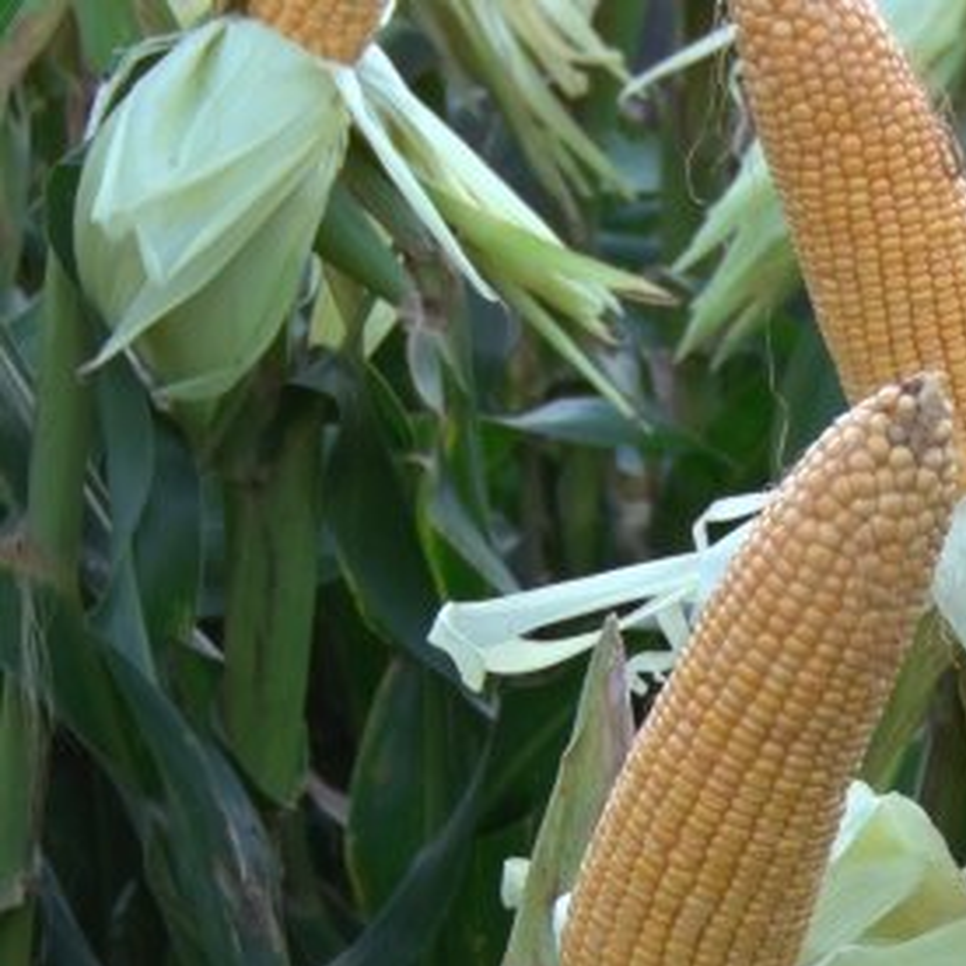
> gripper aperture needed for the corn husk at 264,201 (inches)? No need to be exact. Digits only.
4
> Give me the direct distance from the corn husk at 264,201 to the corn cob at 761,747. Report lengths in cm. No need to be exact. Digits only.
45
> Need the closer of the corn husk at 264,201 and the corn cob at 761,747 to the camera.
corn cob
